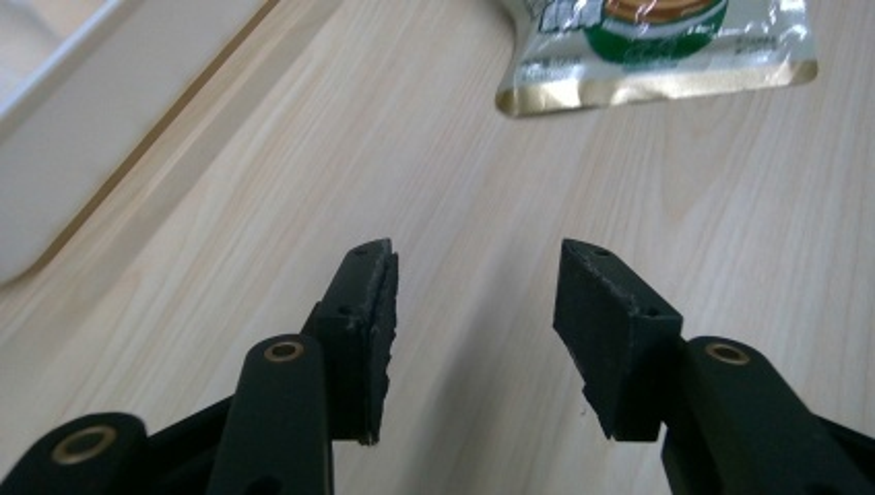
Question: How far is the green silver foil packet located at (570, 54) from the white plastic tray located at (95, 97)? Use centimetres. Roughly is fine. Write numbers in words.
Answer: Seventeen centimetres

